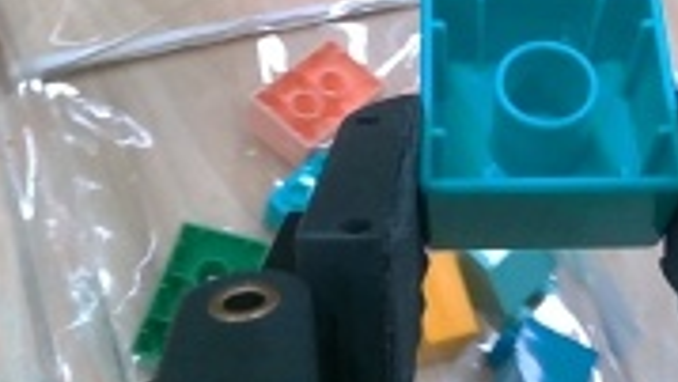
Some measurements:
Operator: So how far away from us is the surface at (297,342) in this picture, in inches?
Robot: 2.6 inches
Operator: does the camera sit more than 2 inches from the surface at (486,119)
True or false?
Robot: true
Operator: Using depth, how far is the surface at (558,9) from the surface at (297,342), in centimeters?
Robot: 5.3 centimeters
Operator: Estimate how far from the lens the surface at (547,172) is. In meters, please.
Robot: 0.094 meters
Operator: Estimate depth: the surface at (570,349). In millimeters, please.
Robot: 284 millimeters
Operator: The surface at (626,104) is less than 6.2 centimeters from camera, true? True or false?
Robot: false
